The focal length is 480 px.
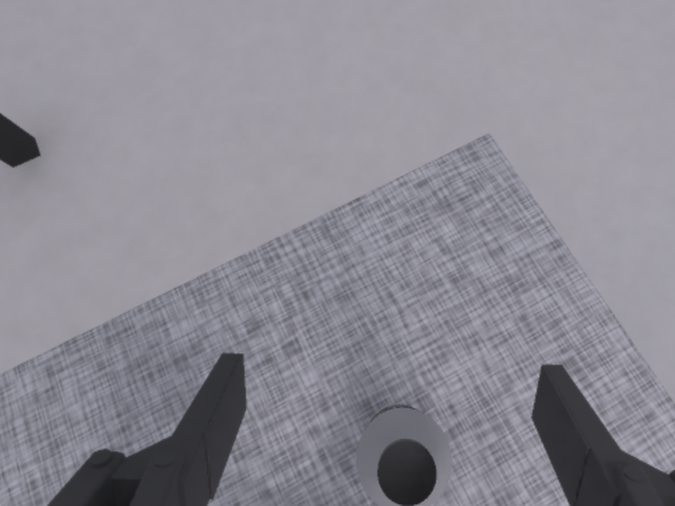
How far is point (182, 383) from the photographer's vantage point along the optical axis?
0.436m

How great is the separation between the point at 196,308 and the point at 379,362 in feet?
0.577

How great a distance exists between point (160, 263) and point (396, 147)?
78.5 centimetres

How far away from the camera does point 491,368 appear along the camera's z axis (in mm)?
411

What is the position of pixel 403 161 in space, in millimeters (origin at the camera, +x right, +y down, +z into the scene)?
(204, -283, 1451)

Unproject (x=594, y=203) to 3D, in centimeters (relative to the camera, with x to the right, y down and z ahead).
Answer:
(76.1, -14.7, 135.1)

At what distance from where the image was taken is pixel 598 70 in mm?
1471

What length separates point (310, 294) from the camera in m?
0.446

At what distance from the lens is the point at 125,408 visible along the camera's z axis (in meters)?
0.435

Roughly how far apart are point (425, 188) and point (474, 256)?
3.27 inches

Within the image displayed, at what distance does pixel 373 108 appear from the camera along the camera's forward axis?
1.513m

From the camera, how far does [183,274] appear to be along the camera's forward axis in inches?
55.93

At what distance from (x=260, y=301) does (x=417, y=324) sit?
0.146m

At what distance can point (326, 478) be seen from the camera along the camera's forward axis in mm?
402
